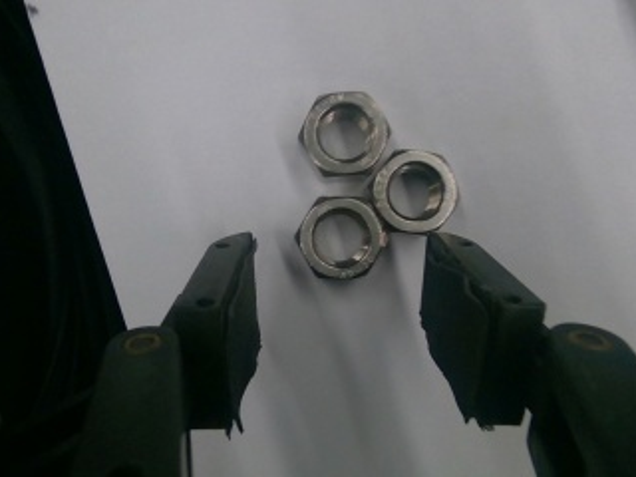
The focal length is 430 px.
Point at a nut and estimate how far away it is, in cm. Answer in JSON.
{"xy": [348, 106], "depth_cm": 11.0}
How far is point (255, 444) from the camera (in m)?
0.12
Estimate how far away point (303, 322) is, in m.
0.12
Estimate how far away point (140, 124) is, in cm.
11.9
